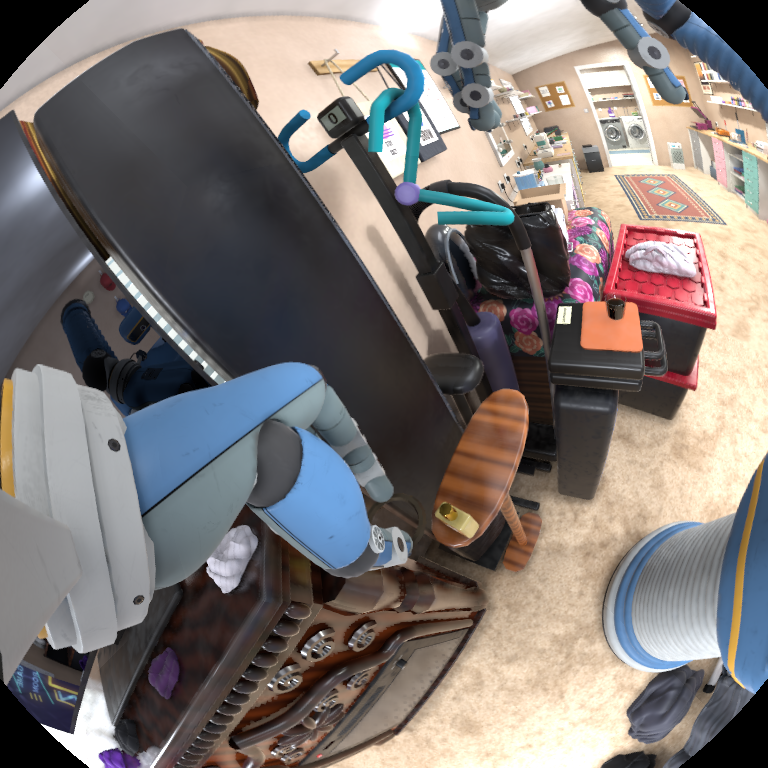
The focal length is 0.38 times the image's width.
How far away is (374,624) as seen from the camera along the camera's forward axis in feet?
1.226

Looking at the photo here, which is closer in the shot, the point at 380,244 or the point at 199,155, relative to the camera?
the point at 199,155

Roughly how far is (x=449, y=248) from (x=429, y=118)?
0.743 m

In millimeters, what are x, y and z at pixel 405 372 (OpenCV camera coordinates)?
(38, -20, 511)

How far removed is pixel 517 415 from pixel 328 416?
1.549 ft

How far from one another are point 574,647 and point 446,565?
725mm

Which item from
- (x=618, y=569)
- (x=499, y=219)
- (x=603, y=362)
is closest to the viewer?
(x=499, y=219)

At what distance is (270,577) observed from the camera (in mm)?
210

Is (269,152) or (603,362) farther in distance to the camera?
(603,362)

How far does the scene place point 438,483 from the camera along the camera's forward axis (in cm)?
66.3

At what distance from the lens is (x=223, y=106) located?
8.26 inches

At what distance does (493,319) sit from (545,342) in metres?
0.191

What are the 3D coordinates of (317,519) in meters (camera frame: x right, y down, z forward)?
(-0.028, 0.058, 0.113)

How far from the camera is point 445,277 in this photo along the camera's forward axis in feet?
2.193

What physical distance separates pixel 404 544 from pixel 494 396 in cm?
49.2

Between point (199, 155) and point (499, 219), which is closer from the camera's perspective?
point (199, 155)

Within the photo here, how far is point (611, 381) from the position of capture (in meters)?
0.563

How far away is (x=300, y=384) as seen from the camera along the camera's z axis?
0.155 m

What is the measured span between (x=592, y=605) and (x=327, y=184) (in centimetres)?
176.0

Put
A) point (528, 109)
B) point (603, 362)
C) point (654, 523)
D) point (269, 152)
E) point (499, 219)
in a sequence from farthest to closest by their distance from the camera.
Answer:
point (528, 109), point (654, 523), point (603, 362), point (499, 219), point (269, 152)

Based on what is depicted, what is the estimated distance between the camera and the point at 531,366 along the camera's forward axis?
43.94 inches

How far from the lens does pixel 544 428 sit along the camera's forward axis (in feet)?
4.206

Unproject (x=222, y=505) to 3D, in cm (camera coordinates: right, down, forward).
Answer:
(-5.0, 3.8, 7.5)
